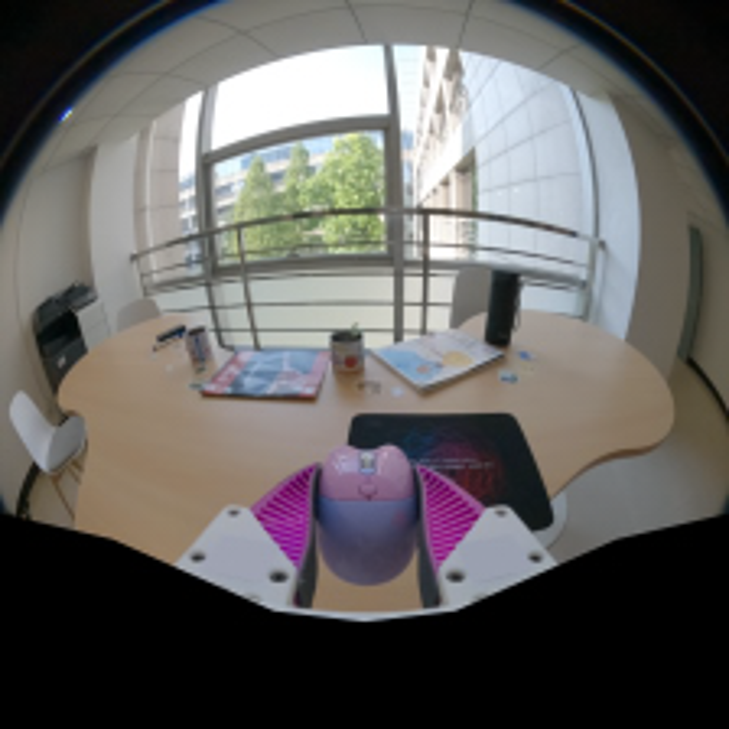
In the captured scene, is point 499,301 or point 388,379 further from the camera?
point 499,301

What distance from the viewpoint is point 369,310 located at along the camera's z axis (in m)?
2.001

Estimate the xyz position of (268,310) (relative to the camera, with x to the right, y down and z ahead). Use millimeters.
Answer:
(-741, -406, 2081)

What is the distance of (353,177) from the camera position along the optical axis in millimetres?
1601

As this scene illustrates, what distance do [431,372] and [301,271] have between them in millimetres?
1599

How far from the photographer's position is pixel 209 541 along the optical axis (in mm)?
71

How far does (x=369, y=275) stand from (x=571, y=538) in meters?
1.958

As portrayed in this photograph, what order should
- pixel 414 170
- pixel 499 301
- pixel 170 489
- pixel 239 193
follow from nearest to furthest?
pixel 170 489 < pixel 499 301 < pixel 414 170 < pixel 239 193

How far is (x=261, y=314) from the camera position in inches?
82.53

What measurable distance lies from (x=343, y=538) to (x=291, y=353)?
645 mm

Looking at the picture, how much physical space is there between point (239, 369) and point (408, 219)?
151.2 cm

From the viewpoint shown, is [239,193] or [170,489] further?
[239,193]

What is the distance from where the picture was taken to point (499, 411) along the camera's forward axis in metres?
0.490

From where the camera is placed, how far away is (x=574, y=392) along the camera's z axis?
0.520m

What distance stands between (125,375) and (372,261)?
1.614 meters

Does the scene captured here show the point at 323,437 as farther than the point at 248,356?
No

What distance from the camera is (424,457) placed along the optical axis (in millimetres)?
406

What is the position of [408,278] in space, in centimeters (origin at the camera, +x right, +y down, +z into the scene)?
(29.1, -57.2, 183.8)

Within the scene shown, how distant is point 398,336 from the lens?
2042mm

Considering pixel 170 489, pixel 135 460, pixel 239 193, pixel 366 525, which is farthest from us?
pixel 239 193

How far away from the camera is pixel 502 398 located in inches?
20.69

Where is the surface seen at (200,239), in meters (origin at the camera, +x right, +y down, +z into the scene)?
(-1.339, -1.011, 1.866)

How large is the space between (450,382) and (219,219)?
2193 millimetres
